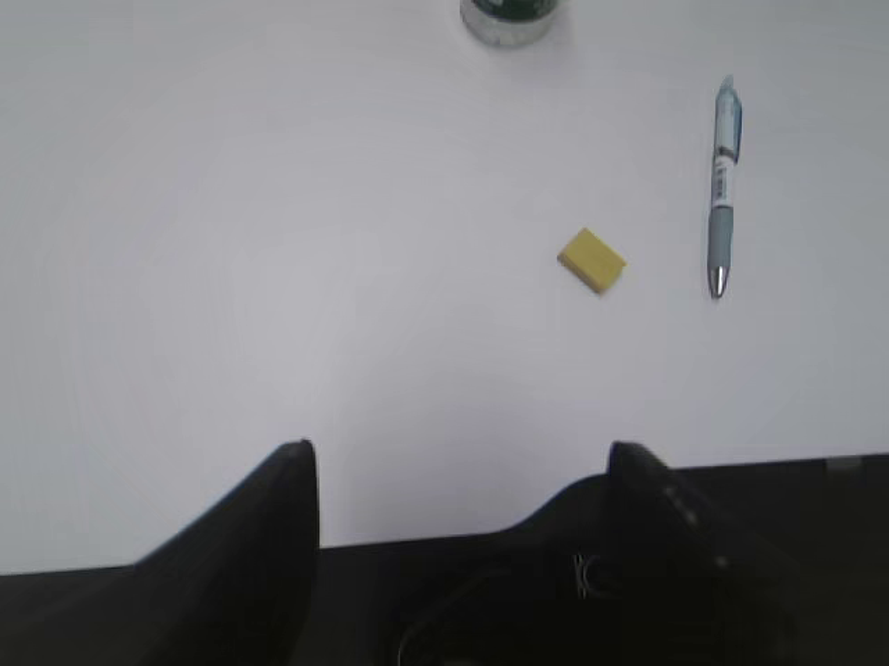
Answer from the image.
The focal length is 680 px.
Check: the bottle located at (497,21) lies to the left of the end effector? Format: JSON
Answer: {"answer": false}
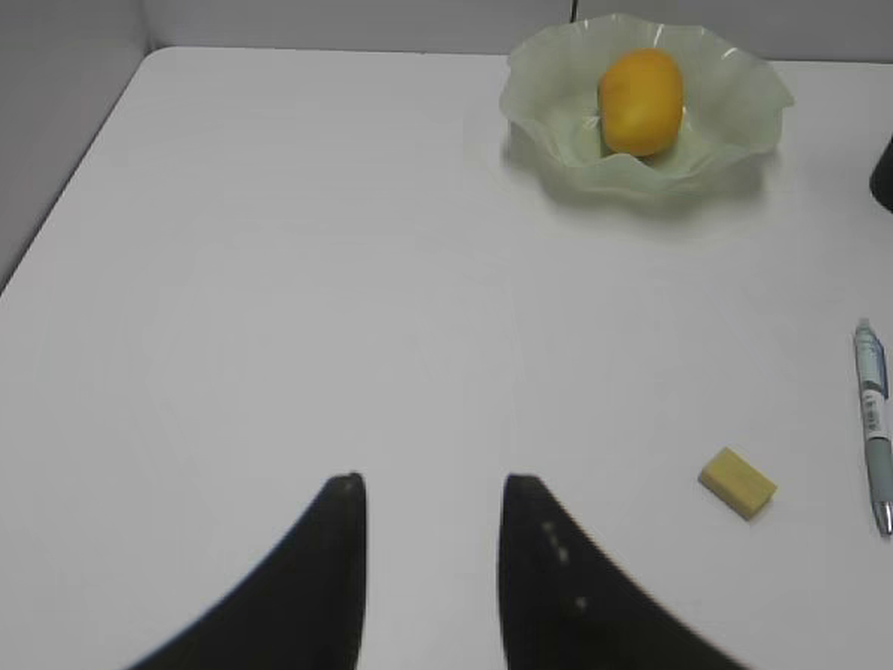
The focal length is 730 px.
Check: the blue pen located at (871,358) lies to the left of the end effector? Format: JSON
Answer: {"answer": false}
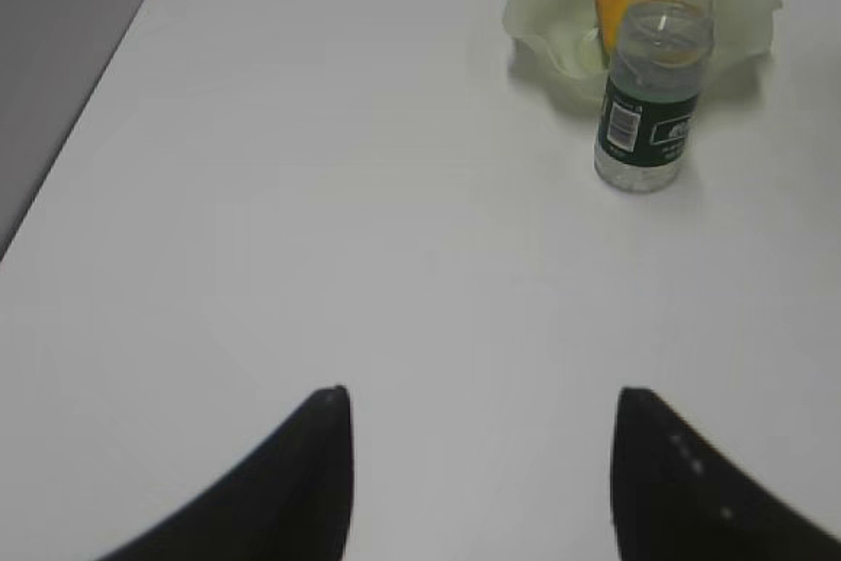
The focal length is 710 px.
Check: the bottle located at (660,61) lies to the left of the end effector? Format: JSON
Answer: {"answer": false}
